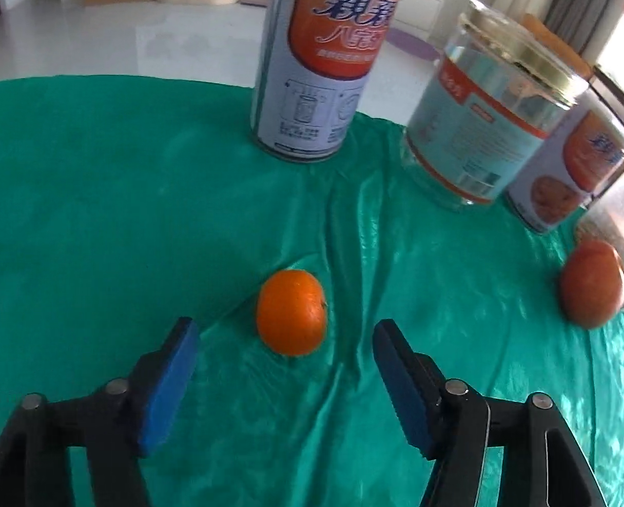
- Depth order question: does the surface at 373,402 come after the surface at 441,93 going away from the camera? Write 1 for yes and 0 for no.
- 0
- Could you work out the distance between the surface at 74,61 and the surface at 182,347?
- about 70.3 inches
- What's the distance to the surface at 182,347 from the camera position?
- about 3.7 inches
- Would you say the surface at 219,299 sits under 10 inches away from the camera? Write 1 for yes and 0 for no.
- 1
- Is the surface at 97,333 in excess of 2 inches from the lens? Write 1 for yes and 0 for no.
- 1
